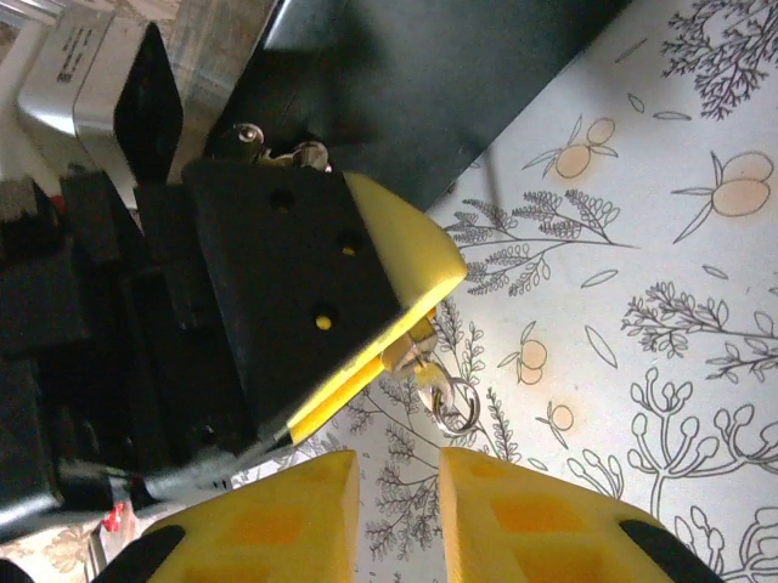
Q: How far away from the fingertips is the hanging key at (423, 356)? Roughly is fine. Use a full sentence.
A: The distance from the fingertips to the hanging key at (423, 356) is 5 centimeters.
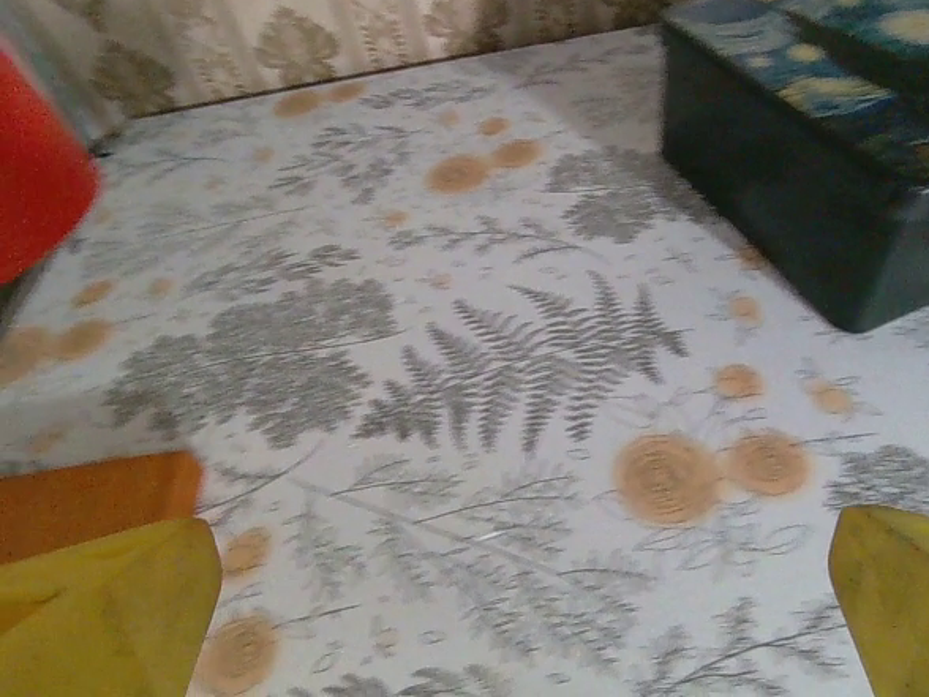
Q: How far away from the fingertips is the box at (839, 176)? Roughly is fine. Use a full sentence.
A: The distance from the fingertips to the box at (839, 176) is 22 centimeters.
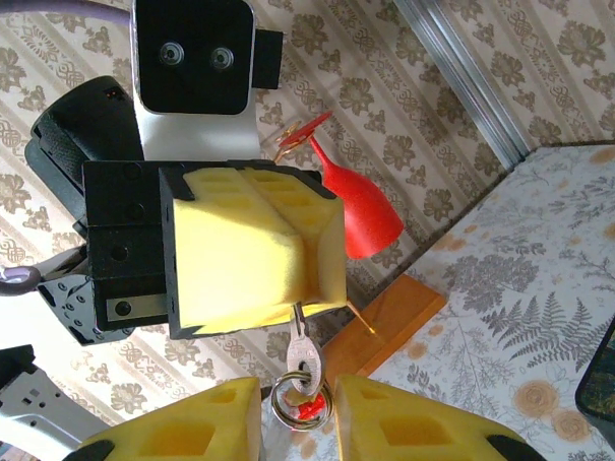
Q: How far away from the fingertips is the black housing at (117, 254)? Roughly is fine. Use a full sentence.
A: The distance from the fingertips to the black housing at (117, 254) is 9 centimeters.
